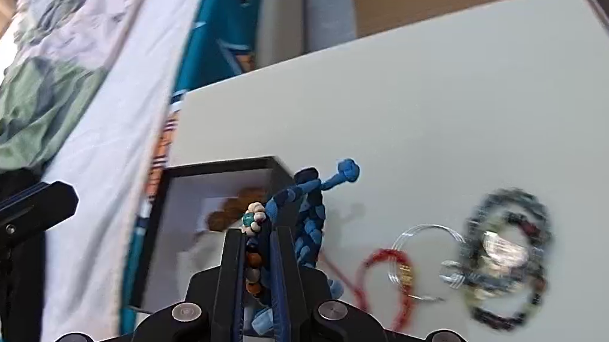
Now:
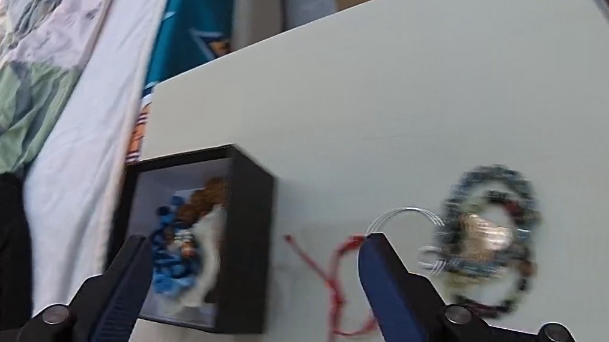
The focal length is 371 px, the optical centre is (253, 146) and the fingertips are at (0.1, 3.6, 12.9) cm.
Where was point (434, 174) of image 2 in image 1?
[458, 195]
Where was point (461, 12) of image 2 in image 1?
[488, 45]
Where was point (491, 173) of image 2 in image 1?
[510, 195]
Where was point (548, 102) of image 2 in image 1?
[564, 134]
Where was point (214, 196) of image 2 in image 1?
[246, 204]
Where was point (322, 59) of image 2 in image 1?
[356, 81]
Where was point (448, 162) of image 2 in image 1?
[470, 185]
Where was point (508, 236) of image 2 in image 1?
[524, 254]
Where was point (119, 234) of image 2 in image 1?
[149, 236]
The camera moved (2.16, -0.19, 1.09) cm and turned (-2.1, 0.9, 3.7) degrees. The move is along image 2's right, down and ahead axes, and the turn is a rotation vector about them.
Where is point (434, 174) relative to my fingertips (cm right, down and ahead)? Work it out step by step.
In image 1: (458, 195)
Lens distortion: too large to triangulate
Depth by eye ≈ 20.8 cm
Right of the camera ≈ 11.1 cm
Down from the camera ≈ 1.8 cm
From the fingertips = (right, down, depth) − fingertips = (11.1, 1.8, 20.8) − (0.1, 3.6, 12.9) = (11.0, -1.8, 7.9) cm
Between the fingers? no
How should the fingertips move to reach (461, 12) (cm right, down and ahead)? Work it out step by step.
In image 1: (488, 45)
Lens distortion: too large to triangulate
Depth by eye ≈ 23.8 cm
Right of the camera ≈ 15.9 cm
Down from the camera ≈ -10.2 cm
From the fingertips = (right, down, depth) − fingertips = (15.9, -10.2, 23.8) − (0.1, 3.6, 12.9) = (15.8, -13.8, 10.9) cm
Between the fingers? no
